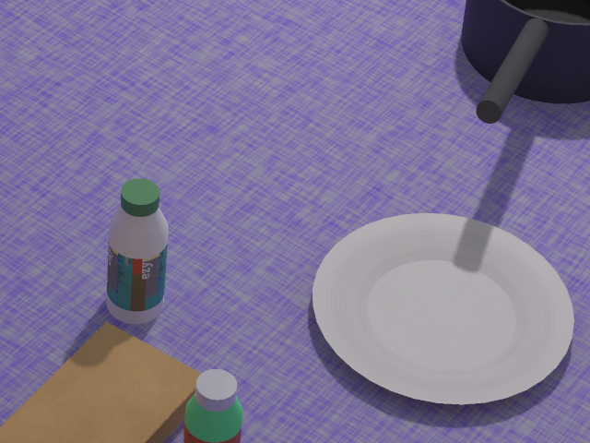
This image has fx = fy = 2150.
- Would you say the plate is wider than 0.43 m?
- no
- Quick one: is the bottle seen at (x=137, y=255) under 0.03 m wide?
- no
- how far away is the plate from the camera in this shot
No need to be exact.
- 1.8 m
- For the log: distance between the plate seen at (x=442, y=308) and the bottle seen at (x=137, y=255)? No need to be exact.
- 0.3 m
